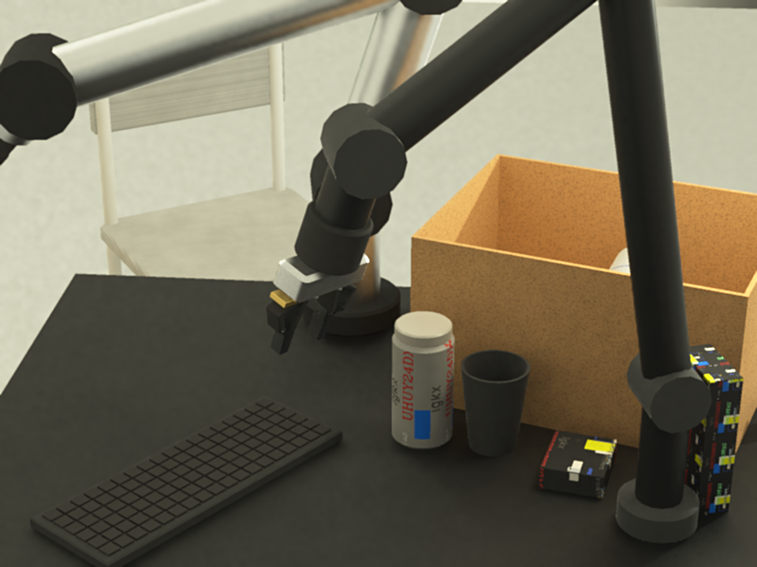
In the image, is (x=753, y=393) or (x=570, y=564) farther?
(x=753, y=393)

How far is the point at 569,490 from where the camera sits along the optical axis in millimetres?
1779

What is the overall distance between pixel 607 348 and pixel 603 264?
310 millimetres

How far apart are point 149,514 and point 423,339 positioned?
0.361 meters

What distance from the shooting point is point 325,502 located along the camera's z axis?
1764mm

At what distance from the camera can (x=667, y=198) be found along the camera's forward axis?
1.535 metres

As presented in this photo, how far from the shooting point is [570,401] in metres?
1.881

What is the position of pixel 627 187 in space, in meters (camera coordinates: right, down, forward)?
(0.241, -0.093, 1.533)

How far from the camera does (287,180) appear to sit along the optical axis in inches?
184.42

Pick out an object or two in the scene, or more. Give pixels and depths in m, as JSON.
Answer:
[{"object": "jar", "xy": [423, 380], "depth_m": 1.818}]

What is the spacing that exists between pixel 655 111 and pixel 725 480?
0.461m

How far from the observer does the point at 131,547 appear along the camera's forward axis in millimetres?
1663

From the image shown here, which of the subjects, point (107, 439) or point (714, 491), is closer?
point (714, 491)

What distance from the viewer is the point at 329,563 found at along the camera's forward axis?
1.661 metres

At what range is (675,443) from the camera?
5.438 feet

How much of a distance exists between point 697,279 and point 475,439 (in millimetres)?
423

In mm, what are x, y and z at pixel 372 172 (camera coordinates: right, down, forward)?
(-5, -99, 1406)

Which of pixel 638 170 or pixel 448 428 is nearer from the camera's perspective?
pixel 638 170
